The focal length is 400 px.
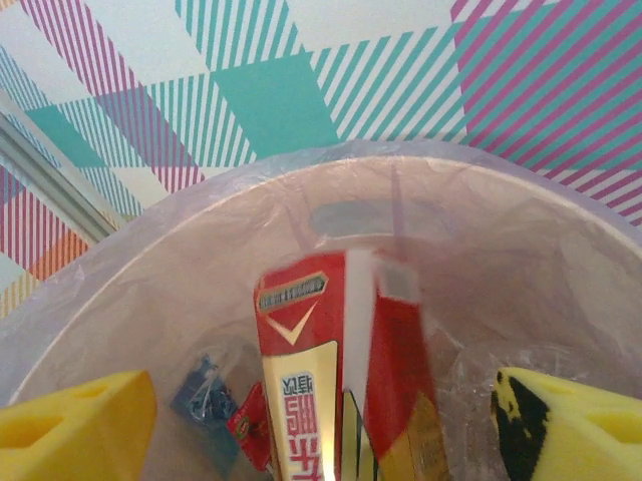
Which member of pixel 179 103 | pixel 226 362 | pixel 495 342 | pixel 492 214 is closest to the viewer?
pixel 492 214

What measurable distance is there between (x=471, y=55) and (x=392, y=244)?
0.109 metres

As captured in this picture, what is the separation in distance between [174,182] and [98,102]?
106 mm

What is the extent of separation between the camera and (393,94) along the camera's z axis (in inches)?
9.08

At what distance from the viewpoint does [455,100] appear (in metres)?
0.216

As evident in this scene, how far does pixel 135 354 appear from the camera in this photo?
22.7 centimetres

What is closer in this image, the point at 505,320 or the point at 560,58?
the point at 560,58

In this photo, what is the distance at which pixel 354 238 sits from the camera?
247 mm

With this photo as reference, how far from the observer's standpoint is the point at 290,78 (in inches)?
10.15

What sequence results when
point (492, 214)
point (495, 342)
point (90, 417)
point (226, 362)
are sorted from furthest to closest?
1. point (226, 362)
2. point (495, 342)
3. point (492, 214)
4. point (90, 417)

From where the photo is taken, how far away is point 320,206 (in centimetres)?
23.6

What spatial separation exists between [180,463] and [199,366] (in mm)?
60

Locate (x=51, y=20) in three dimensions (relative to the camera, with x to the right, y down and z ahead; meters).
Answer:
(-0.221, -0.185, 0.326)

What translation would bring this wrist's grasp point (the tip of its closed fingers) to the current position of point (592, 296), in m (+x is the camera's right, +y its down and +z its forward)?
(0.096, -0.016, 0.044)

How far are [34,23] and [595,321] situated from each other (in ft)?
1.495

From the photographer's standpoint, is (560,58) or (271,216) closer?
(560,58)

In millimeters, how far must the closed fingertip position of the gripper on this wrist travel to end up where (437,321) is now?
195

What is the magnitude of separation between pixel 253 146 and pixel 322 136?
0.072 metres

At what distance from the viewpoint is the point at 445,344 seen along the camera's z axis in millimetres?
270

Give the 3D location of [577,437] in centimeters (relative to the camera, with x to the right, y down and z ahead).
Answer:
(4.3, 3.2, 6.4)

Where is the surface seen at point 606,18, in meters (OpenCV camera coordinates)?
(0.118, -0.091, 0.160)

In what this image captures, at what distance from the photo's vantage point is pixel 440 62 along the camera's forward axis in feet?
0.669

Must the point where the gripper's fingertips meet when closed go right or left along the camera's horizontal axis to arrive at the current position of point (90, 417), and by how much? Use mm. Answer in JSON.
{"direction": "left", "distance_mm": 42}

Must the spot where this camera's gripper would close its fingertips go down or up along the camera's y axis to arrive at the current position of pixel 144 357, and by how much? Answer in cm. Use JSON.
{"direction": "down", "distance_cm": 3.3}

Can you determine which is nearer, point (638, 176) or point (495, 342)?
point (638, 176)

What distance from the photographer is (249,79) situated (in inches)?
10.80

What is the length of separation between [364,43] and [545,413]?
0.201m
